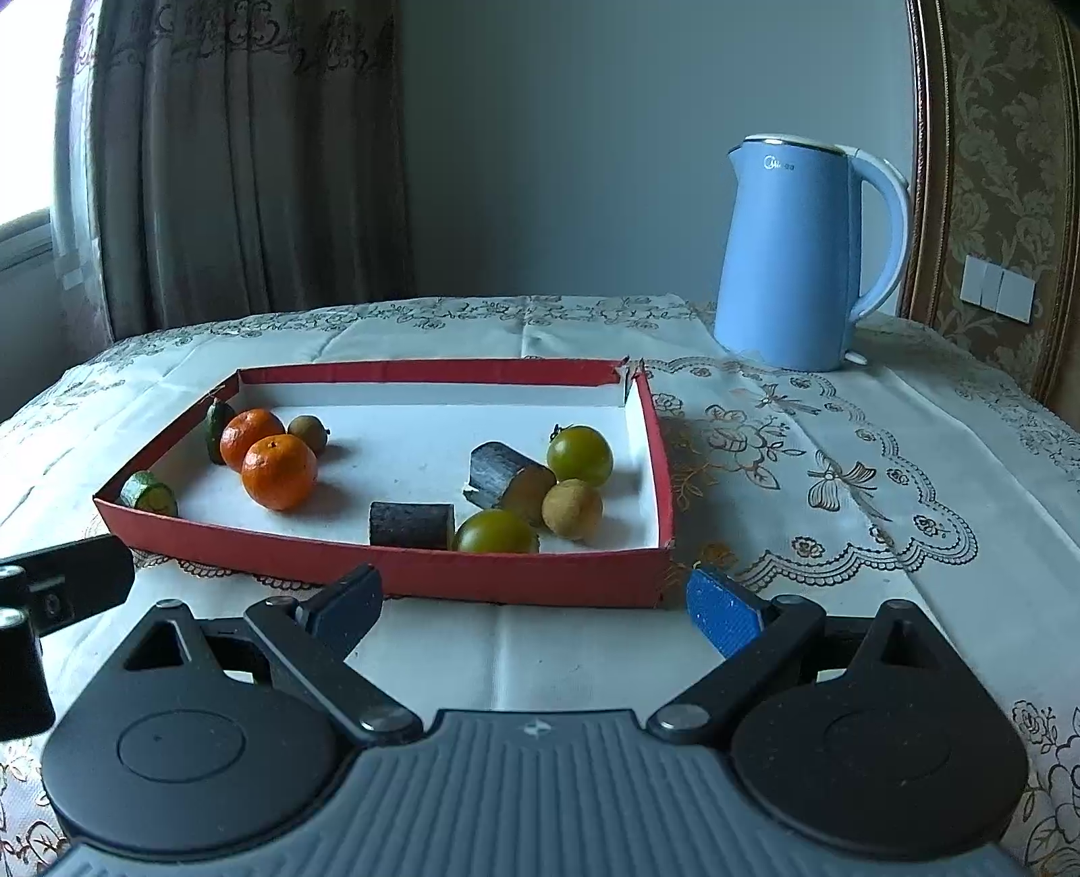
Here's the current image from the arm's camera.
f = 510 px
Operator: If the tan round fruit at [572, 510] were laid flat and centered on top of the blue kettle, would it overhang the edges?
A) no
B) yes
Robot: A) no
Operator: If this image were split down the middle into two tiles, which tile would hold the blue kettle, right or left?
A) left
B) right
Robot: B) right
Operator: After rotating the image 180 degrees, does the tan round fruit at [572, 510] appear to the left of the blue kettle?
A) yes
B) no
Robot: B) no
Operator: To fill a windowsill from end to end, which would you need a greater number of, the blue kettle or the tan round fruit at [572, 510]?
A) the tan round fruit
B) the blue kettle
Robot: A) the tan round fruit
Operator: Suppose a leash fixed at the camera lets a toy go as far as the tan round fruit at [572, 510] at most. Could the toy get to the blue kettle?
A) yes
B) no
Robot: B) no
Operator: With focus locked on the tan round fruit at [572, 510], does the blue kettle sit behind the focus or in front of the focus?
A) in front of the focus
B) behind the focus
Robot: B) behind the focus
